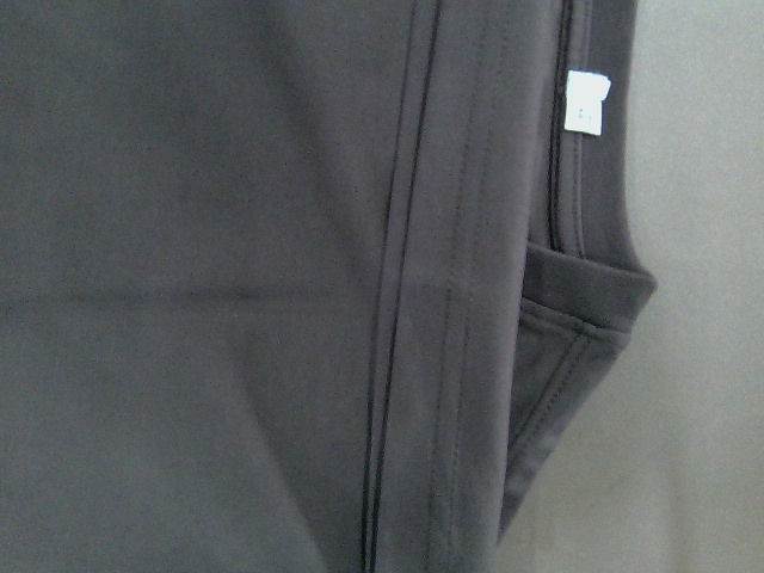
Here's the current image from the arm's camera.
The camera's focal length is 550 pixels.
the white neck tag located at <585, 103> actual length = 20 mm
width of the white neck tag located at <585, 103> = 12 mm
the stitched hem located at <406, 299> depth from viewpoint = 169 mm
